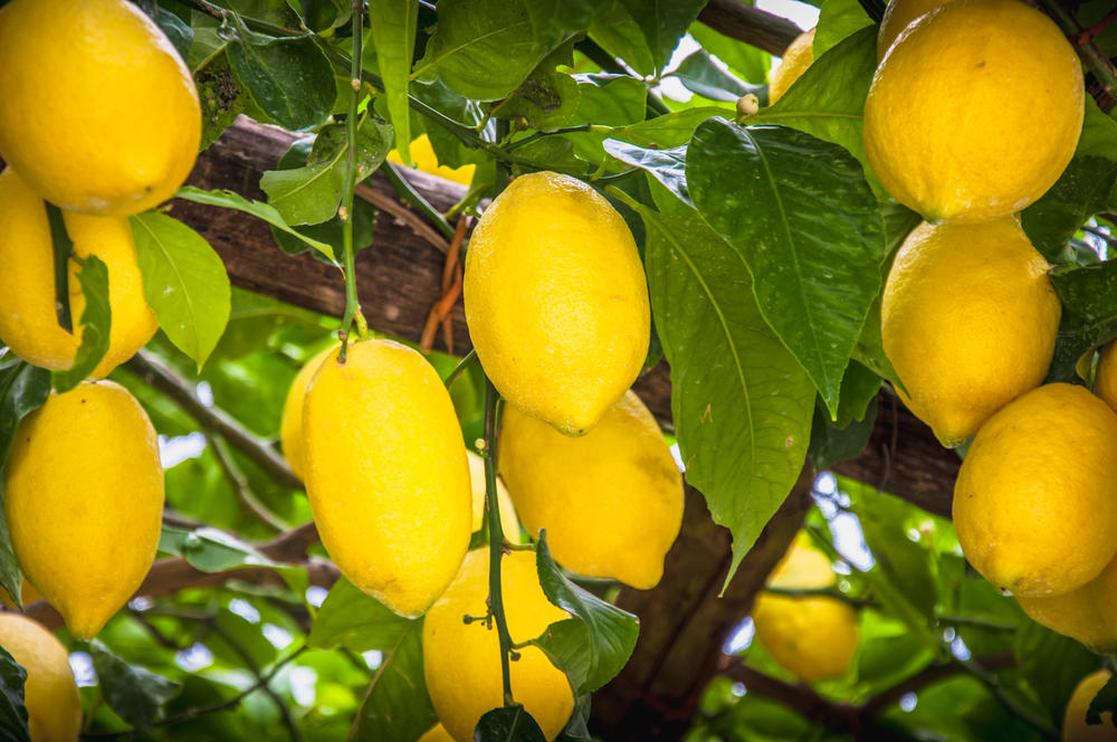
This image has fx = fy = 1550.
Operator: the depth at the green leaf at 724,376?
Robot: 58.5 cm or so.
